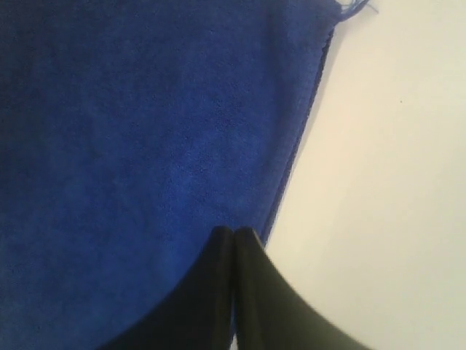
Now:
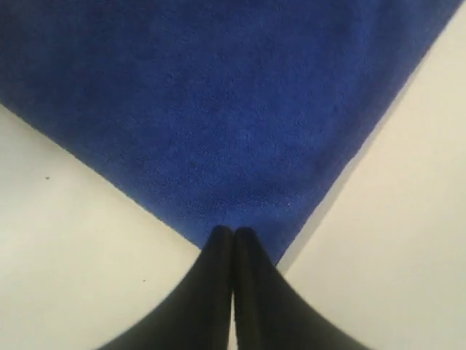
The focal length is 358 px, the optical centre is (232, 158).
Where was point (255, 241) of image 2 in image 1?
on the gripper
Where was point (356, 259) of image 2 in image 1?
out of view
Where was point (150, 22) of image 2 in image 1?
out of view
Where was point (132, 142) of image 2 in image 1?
out of view
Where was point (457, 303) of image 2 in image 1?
out of view
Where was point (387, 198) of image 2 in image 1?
out of view
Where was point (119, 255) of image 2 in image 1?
out of view
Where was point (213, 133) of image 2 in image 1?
out of view
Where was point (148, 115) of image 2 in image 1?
out of view
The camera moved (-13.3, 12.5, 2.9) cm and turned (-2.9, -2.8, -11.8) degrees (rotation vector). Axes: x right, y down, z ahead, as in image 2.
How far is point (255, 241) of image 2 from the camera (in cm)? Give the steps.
Same point in image 1: it moves with the camera, so can't triangulate
Estimated depth ~ 10.4 cm
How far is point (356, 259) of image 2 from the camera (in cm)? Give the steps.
Same point in image 1: out of view, so can't triangulate
Estimated depth ~ 18.5 cm
